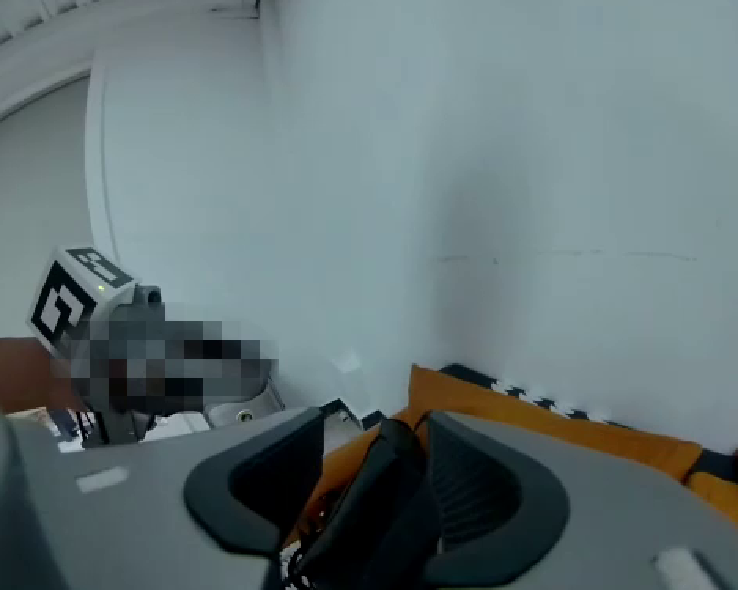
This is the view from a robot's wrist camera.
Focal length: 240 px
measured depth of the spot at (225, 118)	102 cm
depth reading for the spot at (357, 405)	125 cm
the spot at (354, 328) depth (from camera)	109 cm
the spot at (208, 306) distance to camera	110 cm
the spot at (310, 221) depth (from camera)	116 cm
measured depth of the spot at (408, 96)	49 cm
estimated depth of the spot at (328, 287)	121 cm
